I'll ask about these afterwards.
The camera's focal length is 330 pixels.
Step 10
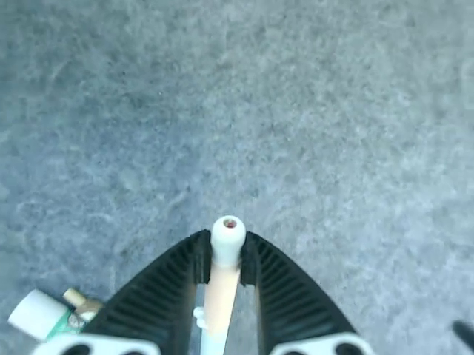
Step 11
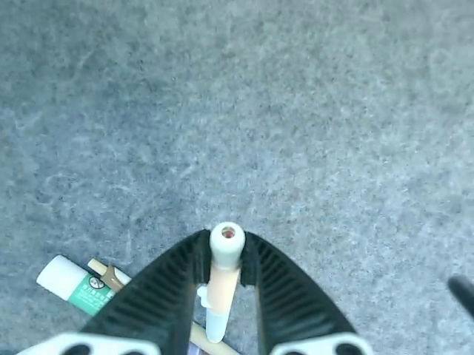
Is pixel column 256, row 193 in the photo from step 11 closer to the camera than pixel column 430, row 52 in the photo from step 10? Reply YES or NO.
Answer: NO
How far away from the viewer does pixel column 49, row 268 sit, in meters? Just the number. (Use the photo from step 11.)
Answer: 0.202
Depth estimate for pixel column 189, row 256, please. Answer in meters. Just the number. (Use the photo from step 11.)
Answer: 0.114
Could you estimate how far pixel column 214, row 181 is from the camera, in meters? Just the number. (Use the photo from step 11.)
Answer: 0.196
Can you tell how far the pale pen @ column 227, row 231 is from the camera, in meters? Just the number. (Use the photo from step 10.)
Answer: 0.122
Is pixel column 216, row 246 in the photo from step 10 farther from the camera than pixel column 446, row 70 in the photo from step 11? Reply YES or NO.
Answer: NO
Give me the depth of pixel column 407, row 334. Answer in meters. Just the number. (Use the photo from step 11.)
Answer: 0.217
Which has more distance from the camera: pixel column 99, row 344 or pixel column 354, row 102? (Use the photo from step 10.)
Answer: pixel column 354, row 102
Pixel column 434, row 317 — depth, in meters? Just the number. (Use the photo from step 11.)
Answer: 0.212
